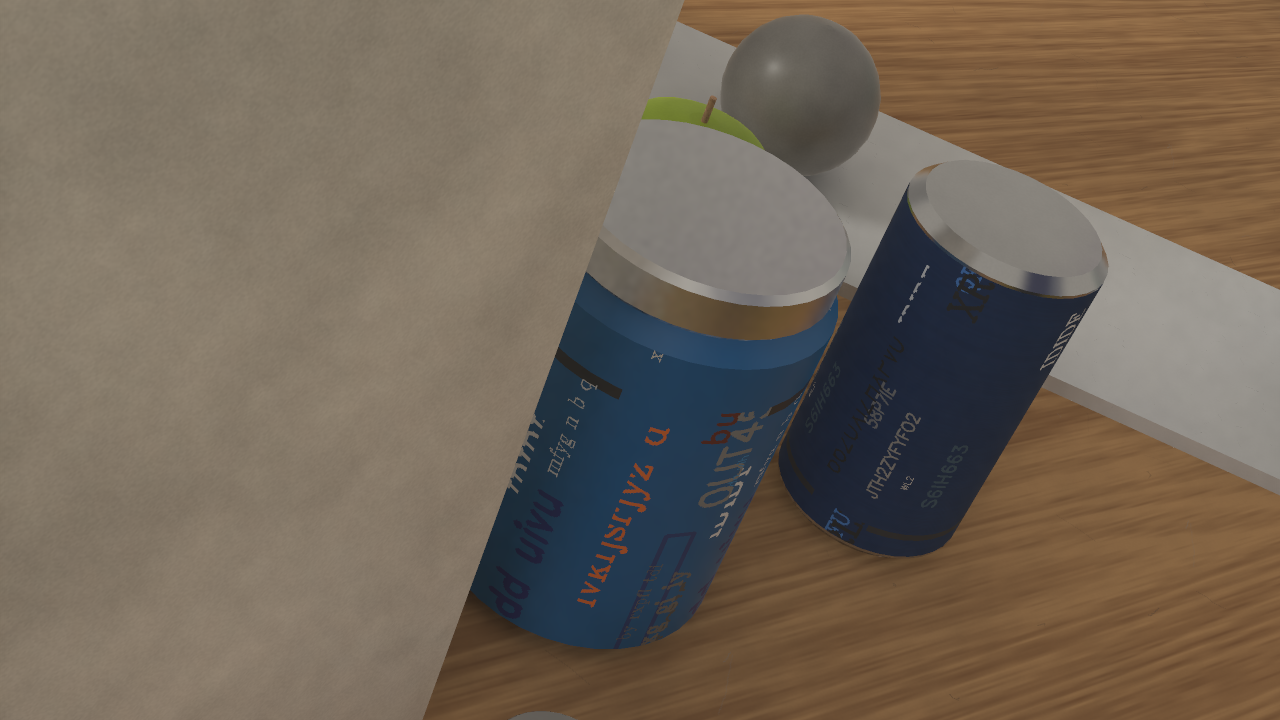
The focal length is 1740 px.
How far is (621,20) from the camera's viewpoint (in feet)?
1.03

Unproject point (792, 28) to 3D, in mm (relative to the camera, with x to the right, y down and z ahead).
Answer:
(62, -134, 702)

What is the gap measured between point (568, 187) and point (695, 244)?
10.3 centimetres

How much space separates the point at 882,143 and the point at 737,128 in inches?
7.15

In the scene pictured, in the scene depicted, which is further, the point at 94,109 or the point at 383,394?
the point at 383,394

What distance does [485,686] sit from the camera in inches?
19.14

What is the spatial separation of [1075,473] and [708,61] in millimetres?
266

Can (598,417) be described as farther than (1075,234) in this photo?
No

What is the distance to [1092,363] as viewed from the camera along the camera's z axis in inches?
27.58

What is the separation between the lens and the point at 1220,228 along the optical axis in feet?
2.76

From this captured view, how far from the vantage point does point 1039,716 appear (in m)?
0.55

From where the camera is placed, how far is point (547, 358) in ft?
1.24

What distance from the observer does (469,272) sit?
0.33 m

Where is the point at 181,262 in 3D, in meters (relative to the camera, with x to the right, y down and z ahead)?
(-0.072, -0.015, 0.271)

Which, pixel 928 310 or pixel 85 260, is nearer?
pixel 85 260

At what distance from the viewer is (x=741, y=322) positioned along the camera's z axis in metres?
0.43

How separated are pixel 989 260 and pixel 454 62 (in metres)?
0.26

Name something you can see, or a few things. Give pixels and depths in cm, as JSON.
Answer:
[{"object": "ball", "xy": [803, 91], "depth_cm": 69.2}]
